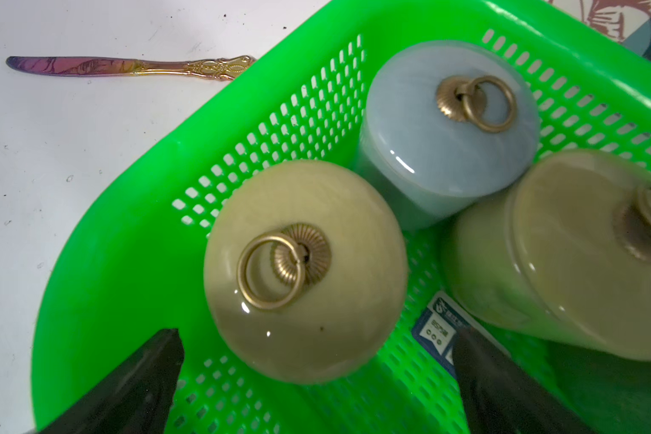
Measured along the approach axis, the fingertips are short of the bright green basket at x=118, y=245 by 27 millimeters.
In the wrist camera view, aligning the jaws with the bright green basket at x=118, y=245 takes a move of 79 millimeters left and 15 millimeters up.
